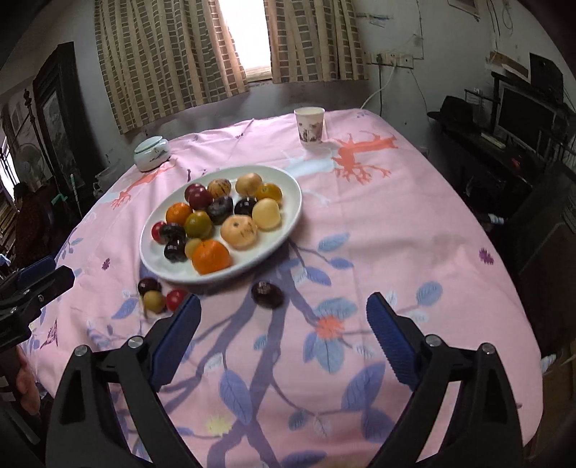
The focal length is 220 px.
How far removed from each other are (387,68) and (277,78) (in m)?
0.607

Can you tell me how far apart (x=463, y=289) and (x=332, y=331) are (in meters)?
0.151

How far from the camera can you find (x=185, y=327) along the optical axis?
0.090 meters

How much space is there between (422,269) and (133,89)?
154.8 centimetres

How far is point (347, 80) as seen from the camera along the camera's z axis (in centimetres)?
93.1

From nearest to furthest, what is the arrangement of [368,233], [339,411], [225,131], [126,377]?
[126,377] → [339,411] → [368,233] → [225,131]

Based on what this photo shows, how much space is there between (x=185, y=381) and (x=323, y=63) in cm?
112.4

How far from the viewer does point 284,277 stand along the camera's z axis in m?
0.246

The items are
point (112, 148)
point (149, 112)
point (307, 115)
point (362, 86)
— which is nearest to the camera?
point (307, 115)

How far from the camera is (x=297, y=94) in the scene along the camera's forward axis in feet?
3.355

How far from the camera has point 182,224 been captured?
310 millimetres

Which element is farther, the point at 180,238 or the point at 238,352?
the point at 180,238

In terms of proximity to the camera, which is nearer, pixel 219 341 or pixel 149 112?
pixel 219 341

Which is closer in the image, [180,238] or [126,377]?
[126,377]

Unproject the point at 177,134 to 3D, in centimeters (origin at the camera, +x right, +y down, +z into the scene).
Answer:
(-68.6, -64.6, 119.0)

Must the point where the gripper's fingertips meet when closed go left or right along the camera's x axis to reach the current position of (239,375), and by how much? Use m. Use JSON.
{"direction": "left", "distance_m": 0.043}

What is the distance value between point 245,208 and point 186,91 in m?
1.067

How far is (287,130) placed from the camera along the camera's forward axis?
592 mm

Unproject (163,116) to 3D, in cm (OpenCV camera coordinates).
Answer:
(-74.7, -73.5, 106.7)

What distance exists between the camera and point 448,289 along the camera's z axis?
0.183 meters

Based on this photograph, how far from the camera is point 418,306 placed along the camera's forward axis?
18.2 cm

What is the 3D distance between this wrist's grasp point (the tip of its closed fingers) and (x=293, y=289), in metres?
0.105

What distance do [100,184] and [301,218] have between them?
1298 mm

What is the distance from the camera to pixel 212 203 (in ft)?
1.078

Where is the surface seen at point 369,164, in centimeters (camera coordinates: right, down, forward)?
(15.9, -13.4, 38.1)

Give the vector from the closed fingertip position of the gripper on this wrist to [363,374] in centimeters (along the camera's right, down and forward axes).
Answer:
(6.4, 8.0, 2.2)

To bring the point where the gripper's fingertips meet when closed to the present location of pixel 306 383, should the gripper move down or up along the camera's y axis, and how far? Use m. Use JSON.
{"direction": "down", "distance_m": 0.089}
